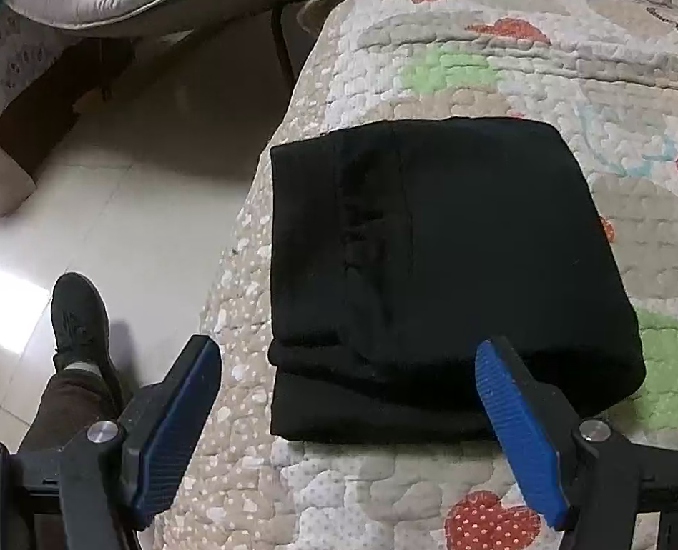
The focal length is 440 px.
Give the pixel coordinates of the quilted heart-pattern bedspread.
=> <566, 73>
